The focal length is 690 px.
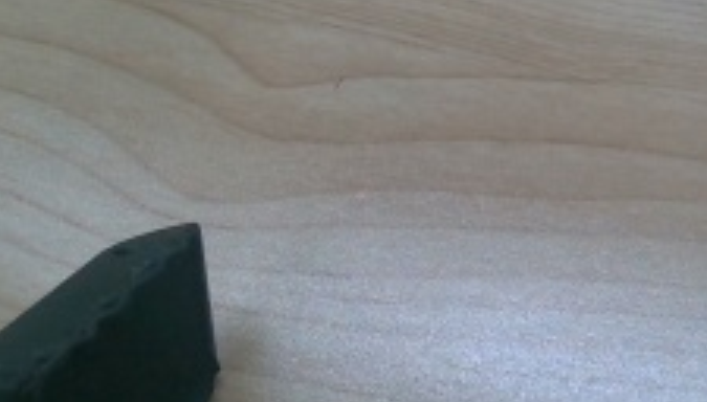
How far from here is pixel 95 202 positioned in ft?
0.41

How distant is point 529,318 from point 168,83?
7.9 cm

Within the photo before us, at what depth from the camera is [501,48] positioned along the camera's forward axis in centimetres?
12.7

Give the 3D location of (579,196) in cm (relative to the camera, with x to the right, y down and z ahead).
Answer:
(3.8, -0.1, 11.2)

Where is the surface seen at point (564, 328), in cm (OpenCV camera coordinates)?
(3.3, 2.0, 10.3)

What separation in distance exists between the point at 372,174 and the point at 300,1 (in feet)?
0.14

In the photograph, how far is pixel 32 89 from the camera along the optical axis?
137mm

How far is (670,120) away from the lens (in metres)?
0.12

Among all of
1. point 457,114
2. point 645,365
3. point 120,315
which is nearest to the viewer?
point 120,315

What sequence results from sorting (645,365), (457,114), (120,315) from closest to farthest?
(120,315) → (645,365) → (457,114)

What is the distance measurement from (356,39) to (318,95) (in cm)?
1.4

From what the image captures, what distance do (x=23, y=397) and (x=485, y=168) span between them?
0.256 ft

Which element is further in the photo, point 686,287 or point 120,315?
point 686,287

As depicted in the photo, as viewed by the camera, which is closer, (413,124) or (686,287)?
(686,287)

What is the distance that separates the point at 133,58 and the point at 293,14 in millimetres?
31

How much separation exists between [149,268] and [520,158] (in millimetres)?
65

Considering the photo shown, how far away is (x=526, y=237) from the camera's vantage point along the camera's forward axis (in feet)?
0.36

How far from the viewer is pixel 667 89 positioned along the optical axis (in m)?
0.12

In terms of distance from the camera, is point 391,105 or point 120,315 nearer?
point 120,315

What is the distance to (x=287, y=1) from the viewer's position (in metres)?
0.14

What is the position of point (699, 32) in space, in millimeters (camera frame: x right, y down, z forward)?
(66, -32, 123)

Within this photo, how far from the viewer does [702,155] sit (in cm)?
11.2

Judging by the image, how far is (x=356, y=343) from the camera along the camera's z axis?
0.350 feet
